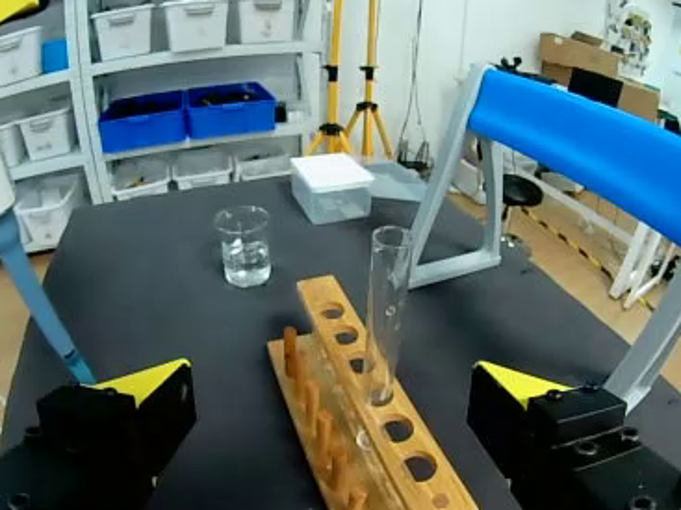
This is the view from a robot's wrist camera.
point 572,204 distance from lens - 82 in
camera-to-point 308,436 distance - 12 in
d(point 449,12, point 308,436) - 113 in
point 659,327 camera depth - 8 in
